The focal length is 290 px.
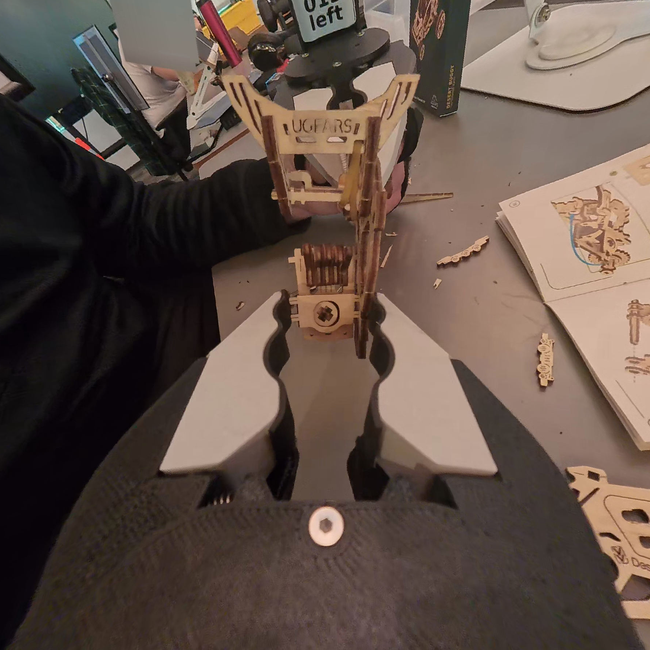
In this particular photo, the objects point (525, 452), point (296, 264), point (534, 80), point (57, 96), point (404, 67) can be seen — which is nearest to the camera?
point (525, 452)

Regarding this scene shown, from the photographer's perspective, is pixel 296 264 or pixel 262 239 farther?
pixel 262 239

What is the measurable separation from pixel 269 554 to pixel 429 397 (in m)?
0.052

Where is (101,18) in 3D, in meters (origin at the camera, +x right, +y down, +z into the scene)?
(-1.865, -2.561, 2.475)

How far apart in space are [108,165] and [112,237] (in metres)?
0.083

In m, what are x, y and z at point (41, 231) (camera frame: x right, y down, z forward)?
(-0.241, -0.080, 0.254)

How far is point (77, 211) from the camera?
30.9cm

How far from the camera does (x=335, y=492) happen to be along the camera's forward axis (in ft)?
0.562

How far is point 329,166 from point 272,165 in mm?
52

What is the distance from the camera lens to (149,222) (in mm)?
359

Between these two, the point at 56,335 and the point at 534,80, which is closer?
the point at 56,335

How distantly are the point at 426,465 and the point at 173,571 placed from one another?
0.160 ft

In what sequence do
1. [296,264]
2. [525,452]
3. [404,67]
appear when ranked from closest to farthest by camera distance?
[525,452]
[296,264]
[404,67]

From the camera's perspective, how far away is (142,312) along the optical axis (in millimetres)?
332

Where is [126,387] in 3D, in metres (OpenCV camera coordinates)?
(-0.192, 0.061, 0.289)

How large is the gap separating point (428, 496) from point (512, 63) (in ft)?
1.606

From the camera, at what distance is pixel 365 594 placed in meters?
0.042

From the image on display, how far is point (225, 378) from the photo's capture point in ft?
0.278

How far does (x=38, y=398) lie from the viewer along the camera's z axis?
216 mm

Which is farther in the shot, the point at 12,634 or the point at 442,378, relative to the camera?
the point at 12,634

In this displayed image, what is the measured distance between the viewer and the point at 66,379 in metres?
0.231

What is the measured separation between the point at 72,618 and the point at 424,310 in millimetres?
210

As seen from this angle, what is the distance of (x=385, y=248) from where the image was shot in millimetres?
266
